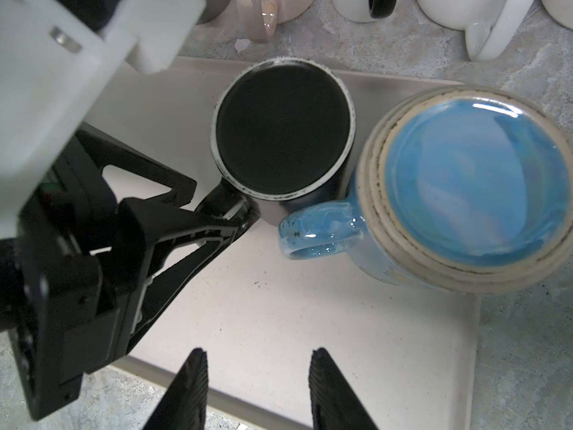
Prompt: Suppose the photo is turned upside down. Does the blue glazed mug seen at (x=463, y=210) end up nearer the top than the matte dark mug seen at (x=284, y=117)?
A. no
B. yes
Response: B

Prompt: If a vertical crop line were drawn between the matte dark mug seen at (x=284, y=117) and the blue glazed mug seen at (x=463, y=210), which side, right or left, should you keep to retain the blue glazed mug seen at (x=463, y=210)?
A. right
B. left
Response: A

